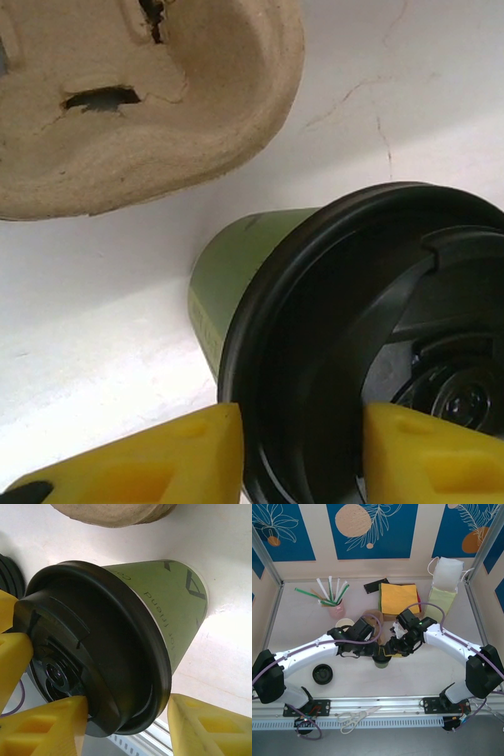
the brown pulp cup carrier at [81, 71] horizontal offset from tool tip: Left: 7 cm
gripper-frame up/down to the brown pulp cup carrier at [81, 71]: Up: 6 cm
jaw tips to the brown pulp cup carrier at [81, 71] forward along the tool axis: 9 cm
